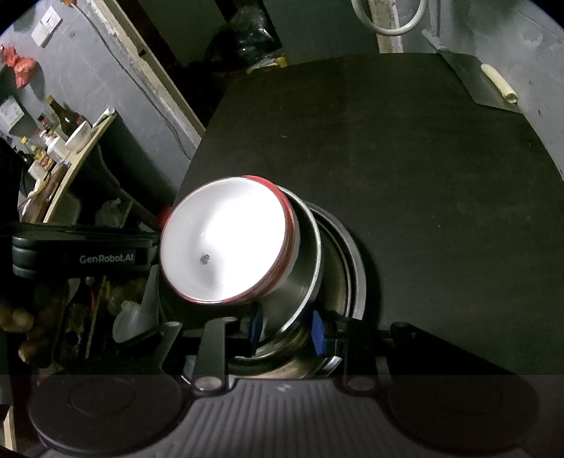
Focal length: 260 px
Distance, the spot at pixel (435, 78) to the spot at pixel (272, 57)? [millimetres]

That's roughly 1360 millimetres.

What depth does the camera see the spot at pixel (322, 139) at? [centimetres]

The camera is 28.3 centimetres from the spot at pixel (322, 139).

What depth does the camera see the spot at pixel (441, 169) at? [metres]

0.215 metres or so.

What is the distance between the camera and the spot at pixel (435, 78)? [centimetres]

Roughly 28.2 centimetres from the viewpoint.

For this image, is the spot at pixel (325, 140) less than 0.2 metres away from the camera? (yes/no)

No.

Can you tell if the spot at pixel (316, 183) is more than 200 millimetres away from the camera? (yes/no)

Yes.

